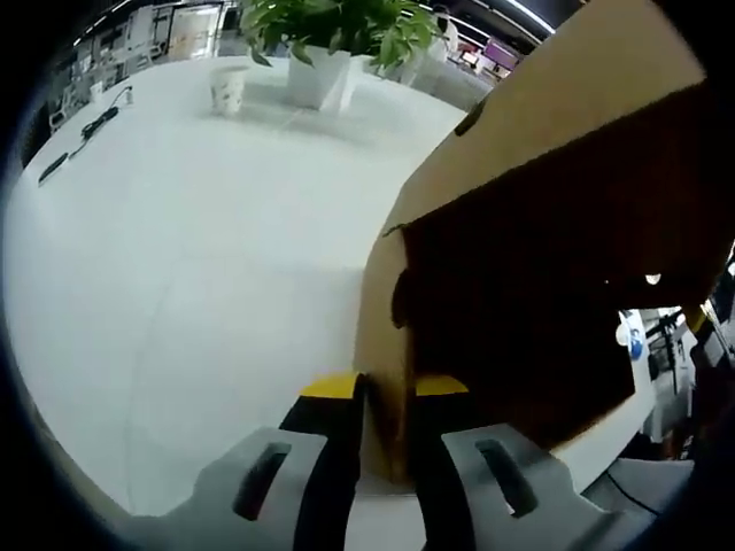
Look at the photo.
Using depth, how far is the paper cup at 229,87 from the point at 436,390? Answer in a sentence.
That's roughly 0.457 m.
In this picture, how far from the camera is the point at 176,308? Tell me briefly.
Depth: 0.135 m.
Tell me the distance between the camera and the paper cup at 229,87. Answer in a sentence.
It's 0.255 m away.
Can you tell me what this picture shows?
A gripper with yellow-tipped fingers is at the edge of an open cardboard box, with a white table and a potted plant beyond it.
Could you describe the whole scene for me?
A gripper with grey and black fingers reaches toward the edge of a brown cardboard box whose inside is in deep shadow. A white table spreads out to the left, with a leafy green plant in a white pot, a cup and a black cable on it. Behind it is a busy room with bright ceiling lights.
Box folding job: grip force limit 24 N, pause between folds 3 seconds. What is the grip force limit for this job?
The grip force limit is 24 N.
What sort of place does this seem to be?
It looks like an indoor office or workshop with ceiling lights and desks in the background.
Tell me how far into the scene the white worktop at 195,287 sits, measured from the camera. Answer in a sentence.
It's about 0.150 m away.
